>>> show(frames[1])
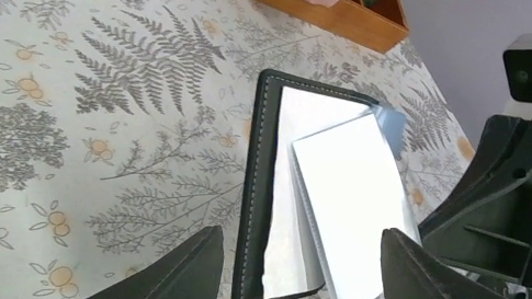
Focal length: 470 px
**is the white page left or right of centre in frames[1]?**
right

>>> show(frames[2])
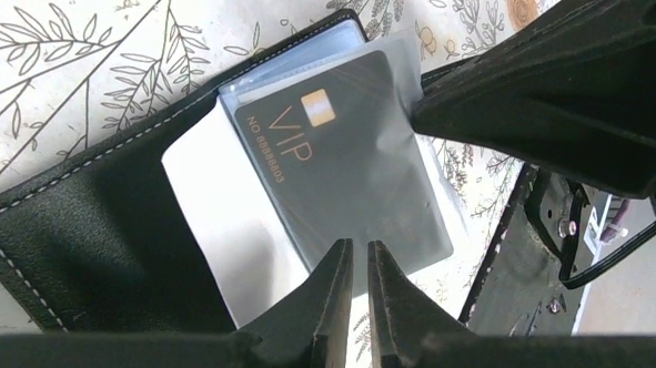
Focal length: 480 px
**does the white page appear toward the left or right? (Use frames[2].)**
left

